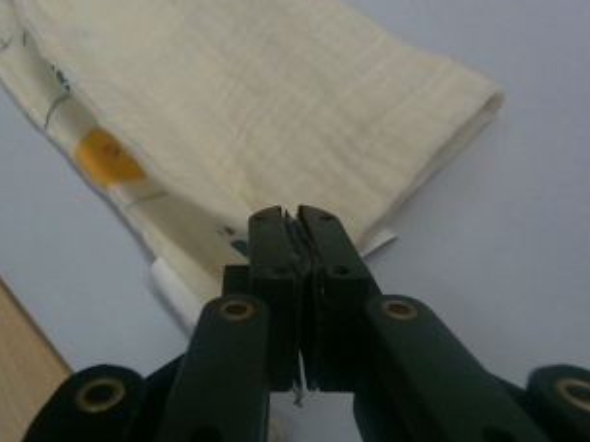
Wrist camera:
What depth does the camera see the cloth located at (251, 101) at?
0.178 metres

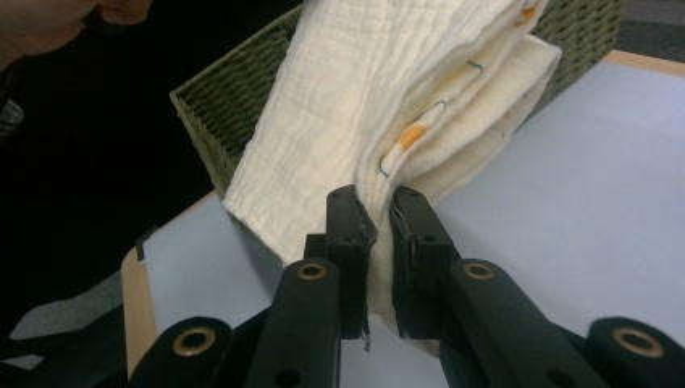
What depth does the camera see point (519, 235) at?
0.262 metres

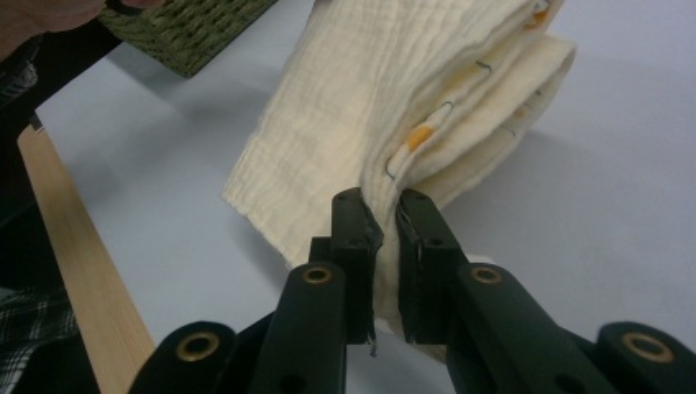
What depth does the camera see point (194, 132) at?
0.302 metres

